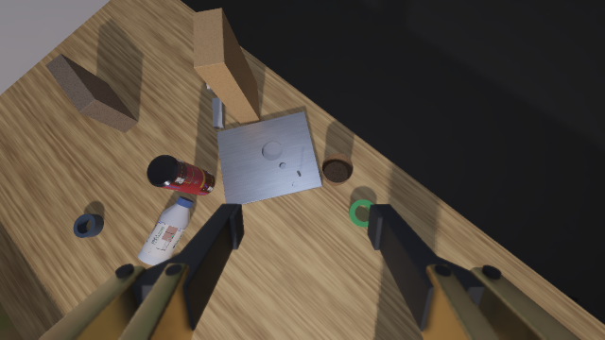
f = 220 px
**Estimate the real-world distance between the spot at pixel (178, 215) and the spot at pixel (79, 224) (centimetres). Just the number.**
23.7

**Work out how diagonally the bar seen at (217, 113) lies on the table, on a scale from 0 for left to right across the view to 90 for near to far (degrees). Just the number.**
83

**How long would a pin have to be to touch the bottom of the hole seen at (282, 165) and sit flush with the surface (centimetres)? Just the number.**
1.1

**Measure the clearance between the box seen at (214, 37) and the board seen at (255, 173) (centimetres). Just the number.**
0.7

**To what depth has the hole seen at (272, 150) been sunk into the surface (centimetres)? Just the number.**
1.0

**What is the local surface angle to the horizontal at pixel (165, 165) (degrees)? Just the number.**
0

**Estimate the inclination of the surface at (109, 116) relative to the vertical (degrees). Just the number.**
0

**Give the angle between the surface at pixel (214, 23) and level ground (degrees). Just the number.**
0

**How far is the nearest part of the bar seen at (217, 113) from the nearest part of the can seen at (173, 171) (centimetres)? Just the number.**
9.8

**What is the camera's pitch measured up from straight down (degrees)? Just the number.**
13

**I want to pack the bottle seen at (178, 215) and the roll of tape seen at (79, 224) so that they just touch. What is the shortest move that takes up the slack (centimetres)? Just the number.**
12.8

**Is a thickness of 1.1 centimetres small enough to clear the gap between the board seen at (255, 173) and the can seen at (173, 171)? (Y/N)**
Y

